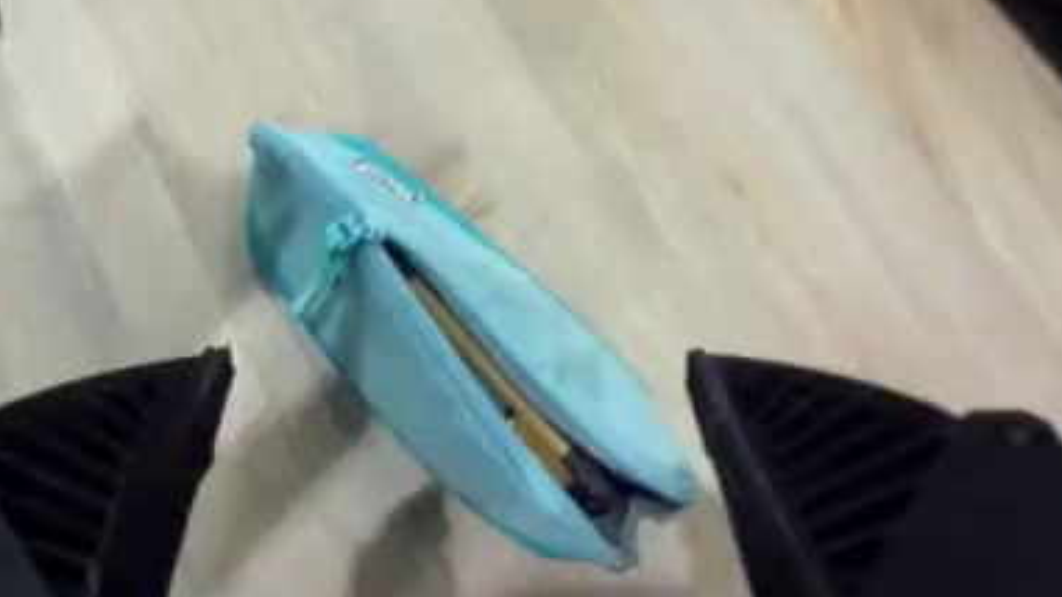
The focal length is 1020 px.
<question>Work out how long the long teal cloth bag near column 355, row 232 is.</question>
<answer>0.217 metres.</answer>
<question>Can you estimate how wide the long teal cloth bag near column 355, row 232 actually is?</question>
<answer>0.083 metres.</answer>
